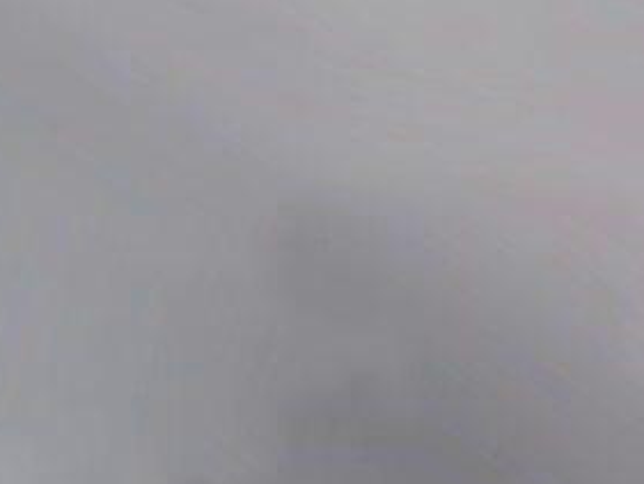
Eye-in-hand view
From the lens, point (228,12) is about 24.8 centimeters away.
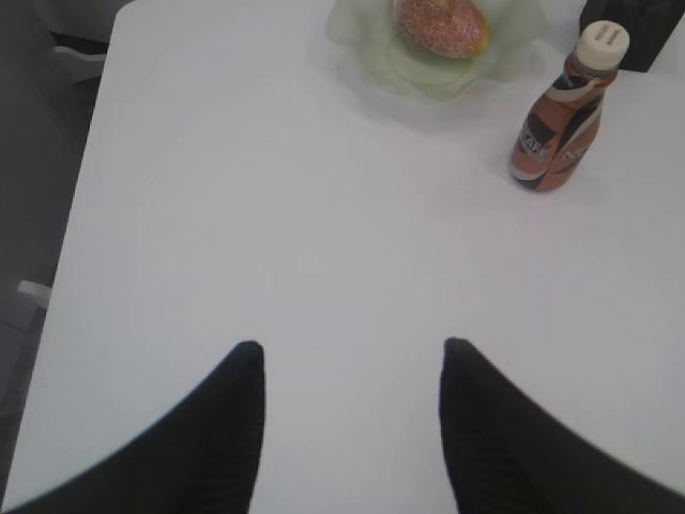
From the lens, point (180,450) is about 7.6 centimeters away.
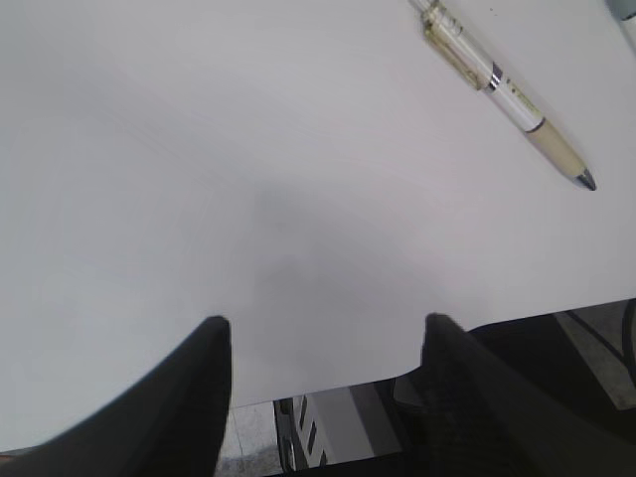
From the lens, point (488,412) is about 7.9 centimeters away.
